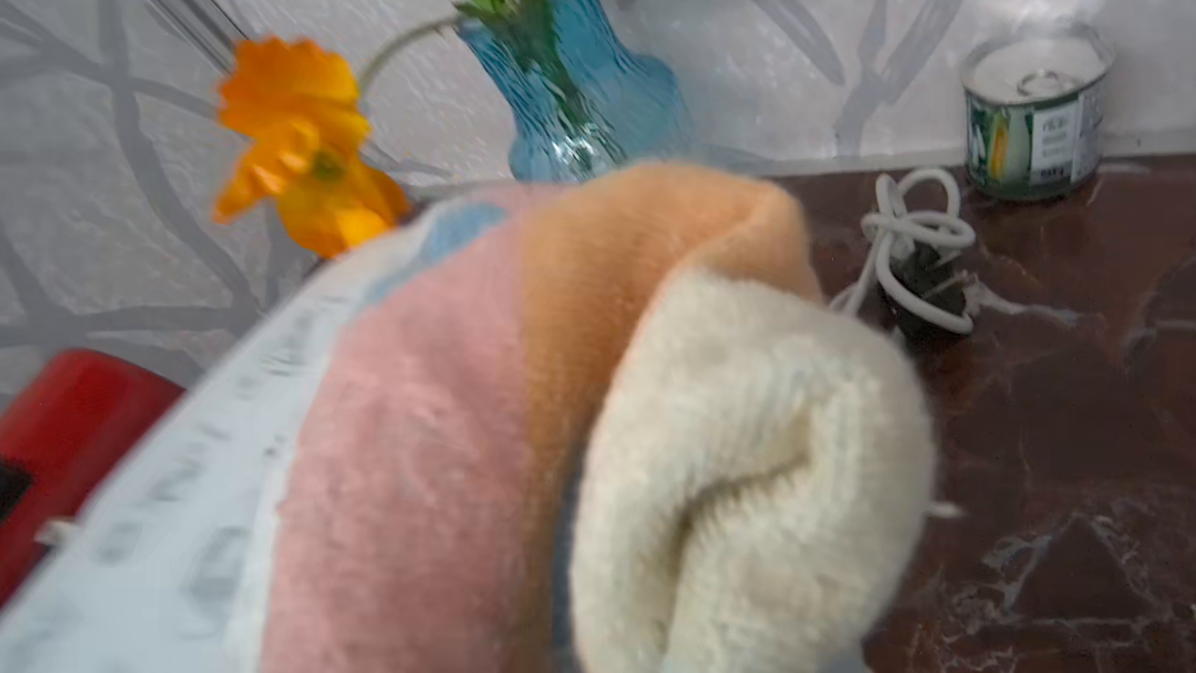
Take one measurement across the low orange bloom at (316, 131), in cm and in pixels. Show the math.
Actual size ≈ 6.2 cm
Edges: (309, 249), (321, 50)
Size in the image = sqrt((321 - 309)^2 + (249 - 50)^2) = 199 px
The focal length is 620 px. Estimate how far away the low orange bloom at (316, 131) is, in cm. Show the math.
Depth = focal length * actual size / size in the image = 620 * 6.2 / 199 = 19.3 cm
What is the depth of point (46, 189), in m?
0.542
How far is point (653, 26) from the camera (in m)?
0.463
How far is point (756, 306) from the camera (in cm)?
6.7
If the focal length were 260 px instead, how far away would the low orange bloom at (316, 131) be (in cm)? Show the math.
Depth = focal length * actual size / size in the image = 260 * 6.2 / 199 = 8.1 cm
